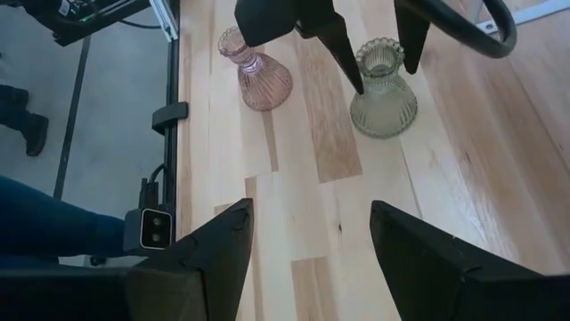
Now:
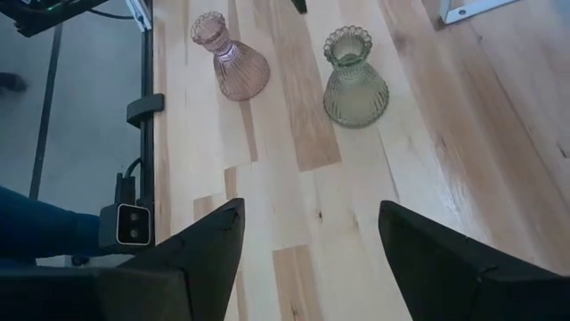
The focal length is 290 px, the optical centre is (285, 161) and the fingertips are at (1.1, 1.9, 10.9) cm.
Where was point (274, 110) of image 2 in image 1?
[296, 120]
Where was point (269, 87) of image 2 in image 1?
[291, 99]
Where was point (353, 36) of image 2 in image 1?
[384, 47]
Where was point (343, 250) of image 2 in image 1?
[362, 263]
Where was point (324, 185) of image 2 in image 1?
[345, 198]
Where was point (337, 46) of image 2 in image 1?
[368, 58]
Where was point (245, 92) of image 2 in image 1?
[267, 102]
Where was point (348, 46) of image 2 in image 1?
[379, 58]
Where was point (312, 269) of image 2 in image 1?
[330, 281]
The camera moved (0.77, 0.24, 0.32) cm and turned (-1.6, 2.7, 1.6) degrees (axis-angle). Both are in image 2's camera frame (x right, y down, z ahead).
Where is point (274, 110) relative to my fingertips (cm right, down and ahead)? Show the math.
Same point in image 1: (296, 120)
Lens distortion: small
Without the rotation = (296, 120) rotated by (1.6, -2.7, -1.6) degrees = (281, 112)
Disparity in x = 281 − 274 = 7 px, too small to triangulate
Depth ≈ 33.9 cm
Right of the camera = (x − centre x) × depth / focal length = (274 − 285) × 33.9 / 290 = -1.3 cm
Down from the camera = (y − centre y) × depth / focal length = (110 − 161) × 33.9 / 290 = -6.0 cm
Offset = (right, down, depth) − fingertips = (-1.3, -6.0, 33.9) − (1.1, 1.9, 10.9) = (-2.4, -7.9, 23.0) cm
Would the fingertips close on that exact spot? no
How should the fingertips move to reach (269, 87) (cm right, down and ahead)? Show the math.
Same point in image 1: (291, 99)
Lens distortion: small
Without the rotation = (291, 99) rotated by (1.6, -2.7, -1.6) degrees = (275, 91)
Disparity in x = 275 − 269 = 6 px, too small to triangulate
Depth ≈ 35.1 cm
Right of the camera = (x − centre x) × depth / focal length = (269 − 285) × 35.1 / 290 = -1.9 cm
Down from the camera = (y − centre y) × depth / focal length = (87 − 161) × 35.1 / 290 = -9.0 cm
Offset = (right, down, depth) − fingertips = (-1.9, -9.0, 35.1) − (1.1, 1.9, 10.9) = (-3.0, -10.9, 24.2) cm
Would the fingertips close on that exact spot? no
